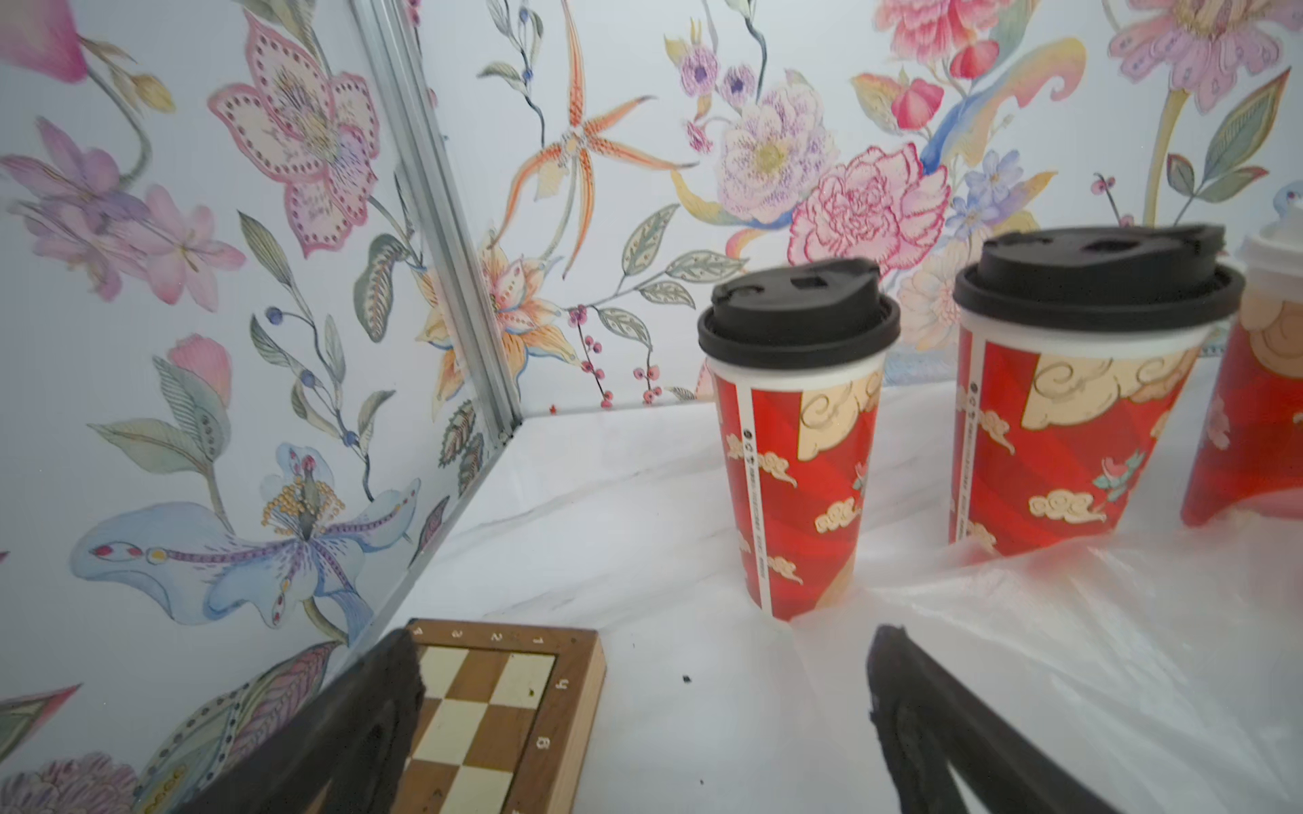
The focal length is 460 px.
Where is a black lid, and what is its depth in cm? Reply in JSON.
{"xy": [811, 315], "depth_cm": 17.7}
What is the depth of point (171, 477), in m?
0.273
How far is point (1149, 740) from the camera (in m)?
0.190
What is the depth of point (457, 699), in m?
0.230
